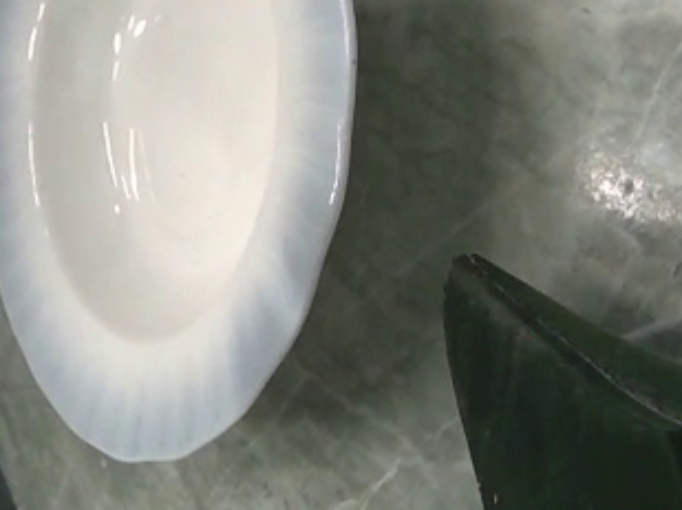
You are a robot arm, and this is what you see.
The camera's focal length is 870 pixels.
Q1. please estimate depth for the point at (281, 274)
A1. The distance from the camera to the point at (281, 274) is 17.0 cm.

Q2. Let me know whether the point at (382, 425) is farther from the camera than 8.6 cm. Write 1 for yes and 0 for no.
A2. 1

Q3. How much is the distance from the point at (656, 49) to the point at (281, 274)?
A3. A straight line from the point at (656, 49) to the point at (281, 274) would be 7.8 cm long.

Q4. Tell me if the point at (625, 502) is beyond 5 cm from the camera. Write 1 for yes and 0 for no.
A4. 1

